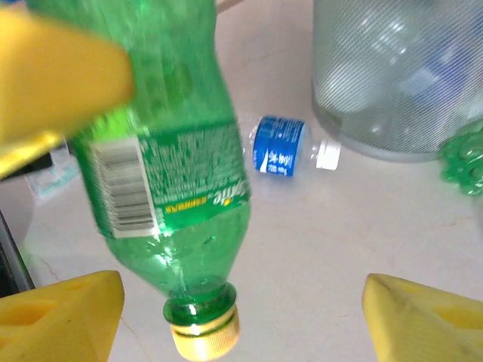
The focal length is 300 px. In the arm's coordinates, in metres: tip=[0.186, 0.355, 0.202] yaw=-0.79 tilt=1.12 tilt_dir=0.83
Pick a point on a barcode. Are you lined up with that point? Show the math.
Barcode: pixel (121, 173)
Where the gripper would land if lowered vertically: (265, 358)
Offset right in the image ≈ -0.034 m
Offset up in the image ≈ 0.025 m
Image right, in the arm's axes = (cos(yaw), sin(yaw)) = (cos(-0.79), sin(-0.79)) = (0.704, -0.710)
Image up, in the arm's axes = (-sin(yaw), cos(yaw)) = (0.710, 0.704)
Move = offset right · image right + offset up · image up = -0.034 · (0.704, -0.710) + 0.025 · (0.710, 0.704) = (-0.006, 0.042) m
Target = tip + move = (0.186, 0.355) + (-0.006, 0.042) = (0.180, 0.397) m
Distance to move = √((-0.006)² + 0.042²) = 0.042 m
Lined up (within 0.02 m)? 0.042 ≥ 0.02, so no
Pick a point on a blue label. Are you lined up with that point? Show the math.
Blue label: pixel (277, 139)
Where the gripper would land if lowered vertically: (265, 358)
Offset right in the image ≈ 0.022 m
Offset up in the image ≈ 0.190 m
Image right, in the arm's axes = (cos(yaw), sin(yaw)) = (cos(-0.79), sin(-0.79)) = (0.704, -0.710)
Image up, in the arm's axes = (-sin(yaw), cos(yaw)) = (0.710, 0.704)
Move = offset right · image right + offset up · image up = 0.022 · (0.704, -0.710) + 0.190 · (0.710, 0.704) = (0.150, 0.118) m
Target = tip + move = (0.186, 0.355) + (0.150, 0.118) = (0.336, 0.473) m
Distance to move = √(0.150² + 0.118²) = 0.191 m
Lined up (within 0.02 m)? 0.191 ≥ 0.02, so no
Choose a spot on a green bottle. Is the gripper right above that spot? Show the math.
Green bottle: pixel (160, 158)
Where the gripper would land if lowered vertically: (265, 358)
Offset right in the image ≈ -0.022 m
Offset up in the image ≈ 0.029 m
Image right, in the arm's axes = (cos(yaw), sin(yaw)) = (cos(-0.79), sin(-0.79)) = (0.704, -0.710)
Image up, in the arm's axes = (-sin(yaw), cos(yaw)) = (0.710, 0.704)
Move = offset right · image right + offset up · image up = -0.022 · (0.704, -0.710) + 0.029 · (0.710, 0.704) = (0.005, 0.036) m
Target = tip + move = (0.186, 0.355) + (0.005, 0.036) = (0.191, 0.391) m
Distance to move = √(0.005² + 0.036²) = 0.036 m
Lined up (within 0.02 m)? 0.036 ≥ 0.02, so no
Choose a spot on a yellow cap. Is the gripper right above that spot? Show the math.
Yellow cap: pixel (200, 342)
Where the gripper would land if lowered vertically: (265, 358)
Offset right in the image ≈ -0.019 m
Offset up in the image ≈ -0.012 m, ignoring height (the point only appears above the landing spot because of the viewpoint)
Image right, in the arm's axes = (cos(yaw), sin(yaw)) = (cos(-0.79), sin(-0.79)) = (0.704, -0.710)
Image up, in the arm's axes = (-sin(yaw), cos(yaw)) = (0.710, 0.704)
Move = offset right · image right + offset up · image up = -0.019 · (0.704, -0.710) + (-0.012) · (0.710, 0.704) = (-0.022, 0.005) m
Target = tip + move = (0.186, 0.355) + (-0.022, 0.005) = (0.164, 0.360) m
Distance to move = √((-0.022)² + 0.005²) = 0.023 m
Lined up (within 0.02 m)? 0.023 ≥ 0.02, so no
